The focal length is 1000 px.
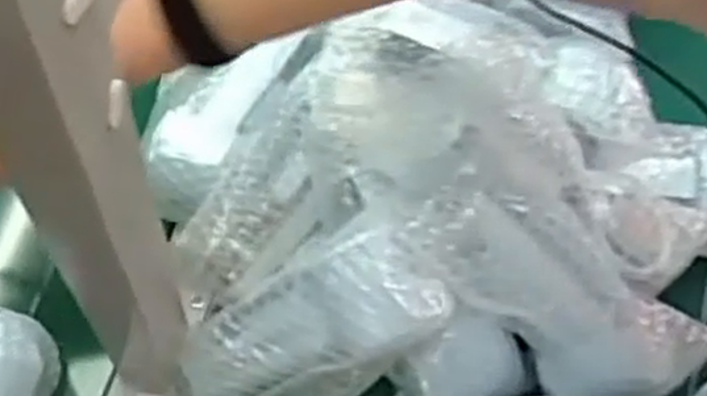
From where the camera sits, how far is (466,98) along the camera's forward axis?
0.593 m

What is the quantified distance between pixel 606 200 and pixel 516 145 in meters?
0.063

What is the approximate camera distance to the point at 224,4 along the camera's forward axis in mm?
466

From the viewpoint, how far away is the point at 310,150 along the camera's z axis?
0.629 meters

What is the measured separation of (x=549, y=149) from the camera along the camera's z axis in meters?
0.571

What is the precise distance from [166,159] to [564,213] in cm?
23.8

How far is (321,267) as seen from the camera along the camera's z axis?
21.17 inches

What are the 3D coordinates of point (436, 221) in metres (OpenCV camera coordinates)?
(0.043, 0.013, 0.540)

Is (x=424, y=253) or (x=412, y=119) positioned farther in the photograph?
(x=412, y=119)

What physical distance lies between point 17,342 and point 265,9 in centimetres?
24.0

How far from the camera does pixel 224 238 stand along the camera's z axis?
0.578 metres

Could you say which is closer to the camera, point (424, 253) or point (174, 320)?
point (424, 253)

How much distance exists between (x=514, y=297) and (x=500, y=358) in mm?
45

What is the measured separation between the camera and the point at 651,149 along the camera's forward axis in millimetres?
609

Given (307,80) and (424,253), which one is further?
(307,80)

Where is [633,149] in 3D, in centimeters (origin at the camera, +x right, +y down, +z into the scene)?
(16.0, -2.8, 60.8)

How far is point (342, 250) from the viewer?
539 mm

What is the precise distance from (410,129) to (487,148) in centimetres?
4.9

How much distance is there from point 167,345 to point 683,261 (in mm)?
308

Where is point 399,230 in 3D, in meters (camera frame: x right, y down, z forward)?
(0.024, 0.018, 0.539)

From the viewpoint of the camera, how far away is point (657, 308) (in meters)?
0.603
